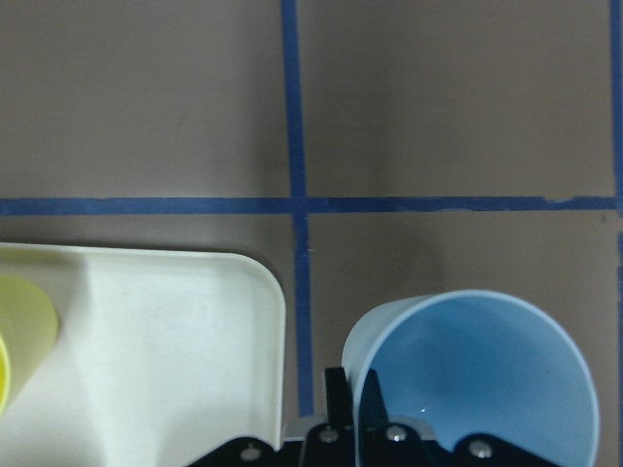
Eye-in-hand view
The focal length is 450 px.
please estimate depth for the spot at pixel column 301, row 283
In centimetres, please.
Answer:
approximately 29.2 cm
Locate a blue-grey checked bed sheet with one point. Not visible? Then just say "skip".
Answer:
skip
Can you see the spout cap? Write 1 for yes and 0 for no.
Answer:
0
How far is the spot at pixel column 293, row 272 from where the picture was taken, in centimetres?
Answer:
approximately 29.1 cm
